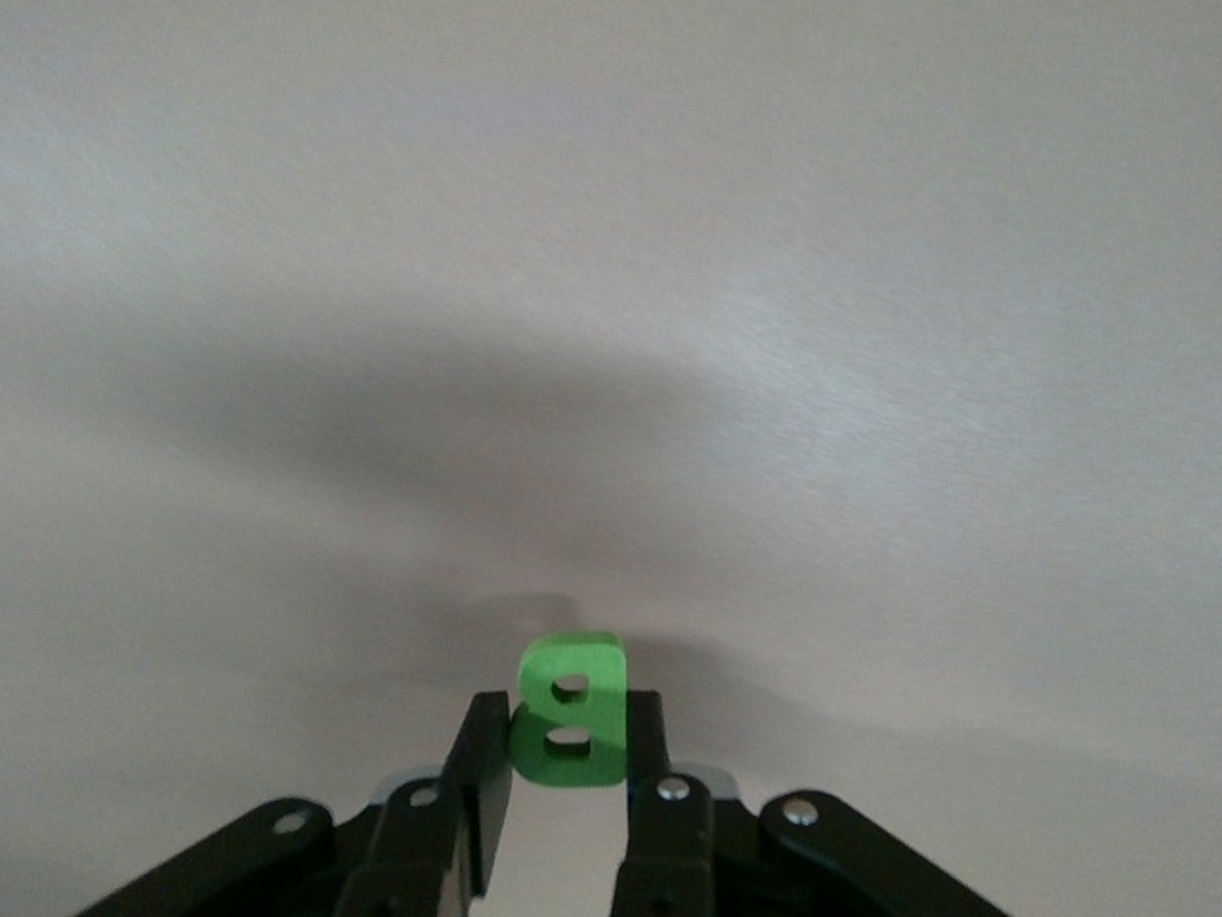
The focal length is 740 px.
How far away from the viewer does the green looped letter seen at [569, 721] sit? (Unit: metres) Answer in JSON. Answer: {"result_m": 0.146}
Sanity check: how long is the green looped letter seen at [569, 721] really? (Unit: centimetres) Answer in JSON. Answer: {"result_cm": 3.1}
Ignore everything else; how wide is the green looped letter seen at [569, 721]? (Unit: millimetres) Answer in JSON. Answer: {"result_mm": 21}
